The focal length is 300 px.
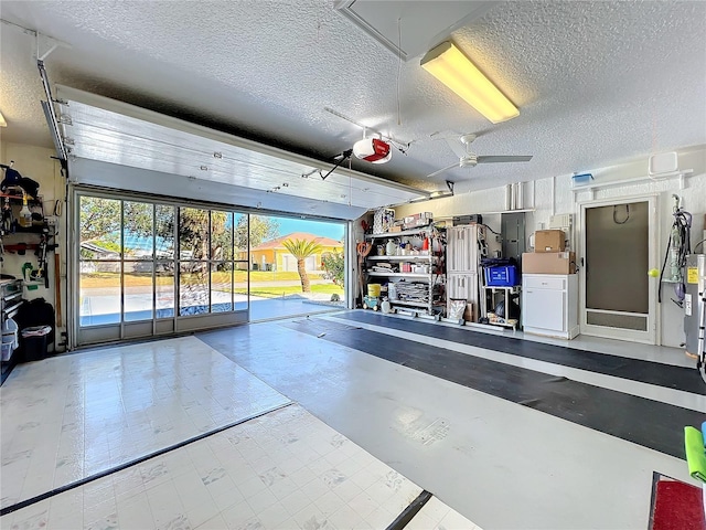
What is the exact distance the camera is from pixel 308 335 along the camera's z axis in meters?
5.55

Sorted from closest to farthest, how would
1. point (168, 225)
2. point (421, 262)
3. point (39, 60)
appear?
1. point (39, 60)
2. point (168, 225)
3. point (421, 262)

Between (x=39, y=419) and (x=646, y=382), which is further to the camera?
(x=646, y=382)

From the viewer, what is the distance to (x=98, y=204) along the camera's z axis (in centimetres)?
503

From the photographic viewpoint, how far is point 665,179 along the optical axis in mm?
4629

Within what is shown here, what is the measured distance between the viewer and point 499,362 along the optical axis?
3973 mm

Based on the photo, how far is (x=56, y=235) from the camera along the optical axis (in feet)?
14.7

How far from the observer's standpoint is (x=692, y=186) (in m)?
4.46

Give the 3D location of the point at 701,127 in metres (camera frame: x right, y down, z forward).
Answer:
(4.04, -1.60, 3.54)

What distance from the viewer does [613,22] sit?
2.02 m

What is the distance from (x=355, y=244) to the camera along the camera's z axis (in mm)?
8508

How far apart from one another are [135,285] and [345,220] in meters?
4.98

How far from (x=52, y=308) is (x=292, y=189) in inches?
157

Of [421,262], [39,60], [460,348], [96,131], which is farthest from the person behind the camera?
[421,262]

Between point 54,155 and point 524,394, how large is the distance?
6808mm

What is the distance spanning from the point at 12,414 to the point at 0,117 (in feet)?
9.75

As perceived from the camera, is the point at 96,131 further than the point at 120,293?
No

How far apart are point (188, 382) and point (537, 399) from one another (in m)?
3.59

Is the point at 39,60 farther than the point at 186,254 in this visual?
No

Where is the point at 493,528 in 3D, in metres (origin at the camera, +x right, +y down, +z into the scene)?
(0.70, 1.31, 1.52)

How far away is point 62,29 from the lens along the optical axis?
6.84ft

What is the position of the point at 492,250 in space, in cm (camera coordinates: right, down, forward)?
(303, -32, 660)

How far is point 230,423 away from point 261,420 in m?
0.25
